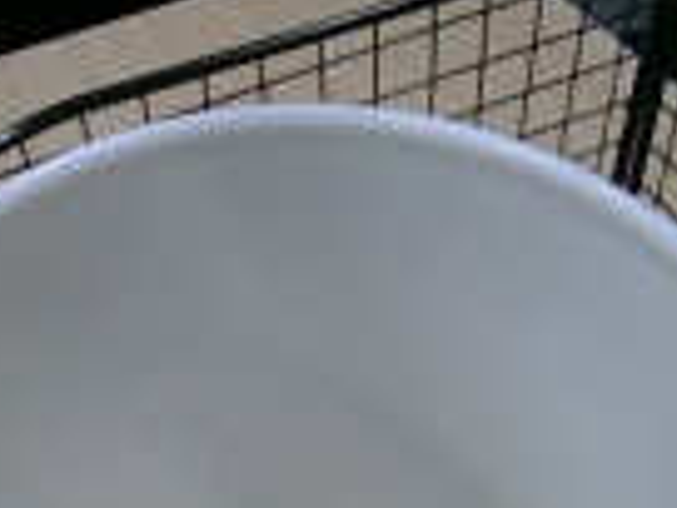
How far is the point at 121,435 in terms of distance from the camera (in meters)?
0.091

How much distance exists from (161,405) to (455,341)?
2.5cm

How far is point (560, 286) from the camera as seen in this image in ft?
0.281

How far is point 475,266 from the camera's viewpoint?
3.43 inches

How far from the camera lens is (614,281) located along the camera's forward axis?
83 millimetres

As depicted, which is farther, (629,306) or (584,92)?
(584,92)

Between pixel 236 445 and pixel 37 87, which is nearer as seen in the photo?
pixel 236 445

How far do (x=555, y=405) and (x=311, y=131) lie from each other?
0.099 ft

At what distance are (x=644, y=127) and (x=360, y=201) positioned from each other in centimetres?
21.1

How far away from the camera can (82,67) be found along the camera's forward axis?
50.3cm

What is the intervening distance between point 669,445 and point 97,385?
0.147 ft

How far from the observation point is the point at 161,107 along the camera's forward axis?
1.577 ft

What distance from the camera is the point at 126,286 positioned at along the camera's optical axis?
0.279ft

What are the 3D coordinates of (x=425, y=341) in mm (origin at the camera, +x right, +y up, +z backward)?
(7, -7, -92)

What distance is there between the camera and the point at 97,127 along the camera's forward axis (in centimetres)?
47.5

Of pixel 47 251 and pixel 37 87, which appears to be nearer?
pixel 47 251

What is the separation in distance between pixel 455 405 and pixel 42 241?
0.038m

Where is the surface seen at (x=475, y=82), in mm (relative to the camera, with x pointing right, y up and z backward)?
(56, 71, -483)

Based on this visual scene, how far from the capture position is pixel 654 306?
0.082 m

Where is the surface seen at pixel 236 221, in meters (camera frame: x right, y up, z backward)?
(-0.008, 0.002, -0.086)
